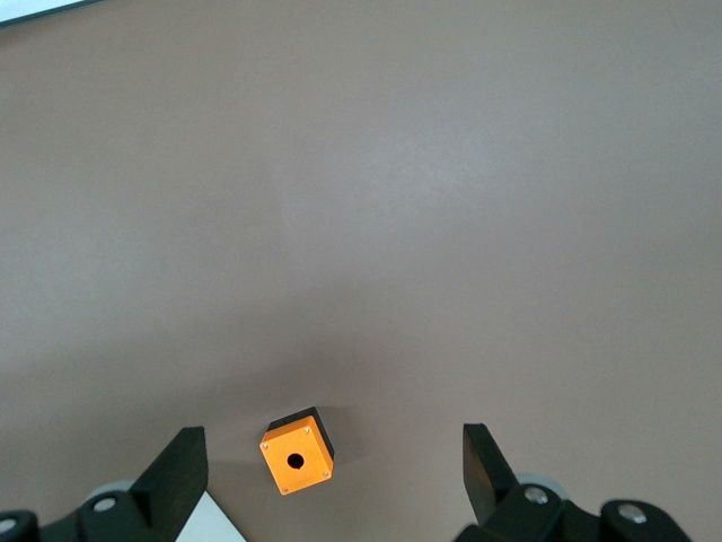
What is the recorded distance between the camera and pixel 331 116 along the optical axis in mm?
578

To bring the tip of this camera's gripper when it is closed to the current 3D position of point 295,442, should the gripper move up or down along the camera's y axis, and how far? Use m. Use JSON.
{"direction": "down", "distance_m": 0.159}

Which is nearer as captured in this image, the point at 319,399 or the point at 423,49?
the point at 423,49

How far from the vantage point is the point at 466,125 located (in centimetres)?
57.7

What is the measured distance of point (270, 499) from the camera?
64.2 centimetres

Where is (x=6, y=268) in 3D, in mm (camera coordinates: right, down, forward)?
(-500, -6, 605)

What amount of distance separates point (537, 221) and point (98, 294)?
0.62 m

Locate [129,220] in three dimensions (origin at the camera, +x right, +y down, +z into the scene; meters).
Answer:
(-0.323, -0.072, 0.597)

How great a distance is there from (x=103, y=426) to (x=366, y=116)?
578 millimetres

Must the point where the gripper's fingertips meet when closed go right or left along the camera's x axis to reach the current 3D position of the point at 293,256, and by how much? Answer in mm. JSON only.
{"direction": "left", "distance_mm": 85}

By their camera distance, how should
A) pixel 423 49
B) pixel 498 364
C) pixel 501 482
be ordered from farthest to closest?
pixel 498 364
pixel 423 49
pixel 501 482

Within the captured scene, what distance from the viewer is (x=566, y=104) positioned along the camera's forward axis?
0.57 m

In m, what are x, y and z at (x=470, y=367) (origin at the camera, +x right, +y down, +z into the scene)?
(0.151, 0.134, 0.615)

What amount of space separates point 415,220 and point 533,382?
283mm

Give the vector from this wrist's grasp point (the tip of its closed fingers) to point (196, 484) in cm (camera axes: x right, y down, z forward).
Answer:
(-4.5, 1.1, -1.9)

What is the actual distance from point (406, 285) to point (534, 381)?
22.8 cm

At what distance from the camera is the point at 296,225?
1.951 feet

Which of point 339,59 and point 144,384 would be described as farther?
point 144,384

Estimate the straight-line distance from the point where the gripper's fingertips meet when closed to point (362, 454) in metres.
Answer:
0.51

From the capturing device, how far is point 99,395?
0.62 metres

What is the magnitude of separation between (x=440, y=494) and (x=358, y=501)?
4.79 inches

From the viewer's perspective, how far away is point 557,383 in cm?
61.6

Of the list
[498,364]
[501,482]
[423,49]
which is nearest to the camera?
[501,482]

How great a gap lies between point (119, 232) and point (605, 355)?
69.9 centimetres

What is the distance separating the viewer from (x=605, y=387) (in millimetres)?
616

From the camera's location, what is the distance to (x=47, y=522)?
647mm
